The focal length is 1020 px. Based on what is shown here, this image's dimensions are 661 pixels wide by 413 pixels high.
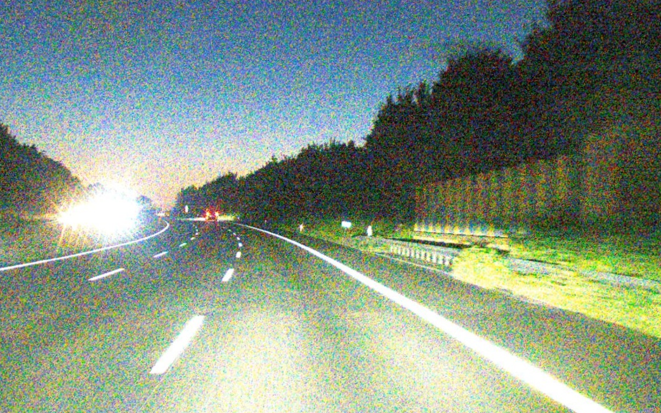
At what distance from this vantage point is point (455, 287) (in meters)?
25.3

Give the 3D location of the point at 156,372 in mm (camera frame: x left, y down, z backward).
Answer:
(1804, 1637, -10557)

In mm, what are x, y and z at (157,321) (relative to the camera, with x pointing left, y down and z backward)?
(2766, 1750, -16334)

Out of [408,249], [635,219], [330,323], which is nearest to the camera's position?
[330,323]

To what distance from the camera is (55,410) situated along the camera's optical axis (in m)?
8.38

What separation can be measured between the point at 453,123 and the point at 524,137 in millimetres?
16039

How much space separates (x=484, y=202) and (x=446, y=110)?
2609 cm

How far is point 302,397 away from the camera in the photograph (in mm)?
9121

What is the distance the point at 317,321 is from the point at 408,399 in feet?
24.5

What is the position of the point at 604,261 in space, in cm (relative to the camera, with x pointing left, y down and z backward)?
(-498, 95, -1875)

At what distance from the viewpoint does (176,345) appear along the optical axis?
43.0 feet

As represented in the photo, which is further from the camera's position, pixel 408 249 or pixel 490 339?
pixel 408 249

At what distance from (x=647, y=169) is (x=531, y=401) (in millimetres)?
12544

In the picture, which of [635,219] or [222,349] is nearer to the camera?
[222,349]

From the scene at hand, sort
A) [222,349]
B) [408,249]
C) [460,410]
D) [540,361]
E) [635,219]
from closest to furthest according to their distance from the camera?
[460,410]
[540,361]
[222,349]
[635,219]
[408,249]

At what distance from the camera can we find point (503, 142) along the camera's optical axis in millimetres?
50951

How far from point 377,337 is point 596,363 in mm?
3403

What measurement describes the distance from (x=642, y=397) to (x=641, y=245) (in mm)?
9379

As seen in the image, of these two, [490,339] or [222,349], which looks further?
[490,339]

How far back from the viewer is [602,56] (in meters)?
27.2

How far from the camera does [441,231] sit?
45.1 m

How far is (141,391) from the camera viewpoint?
9.40 metres

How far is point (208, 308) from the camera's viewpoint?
737 inches
